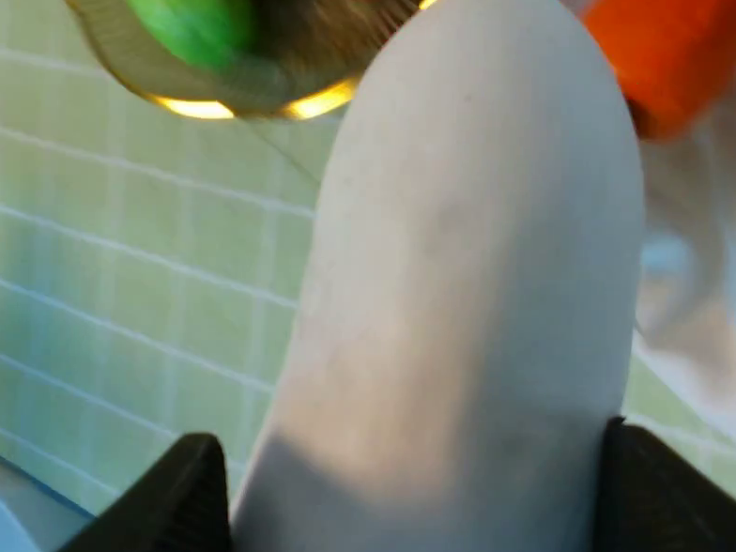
**What depth does the camera see the white radish near (460, 295) at?**
10.3cm

**Please report the distance between the lens and pixel (240, 370).**
41.4cm

**In this picture, how far from the camera is pixel (429, 543)?**
9.7cm

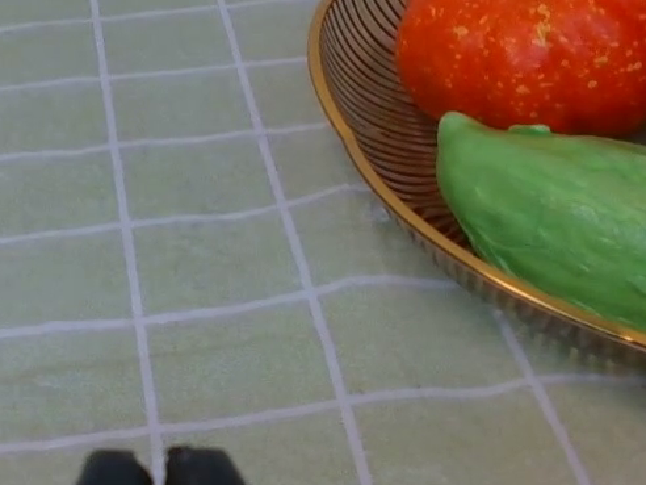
**What depth does the camera see the plate near (335, 55) at?**
35.4cm

**Please report the distance between the lens and pixel (444, 20).**
32.1cm

**In this picture, how far from the camera is pixel (63, 481)?**
27.7cm

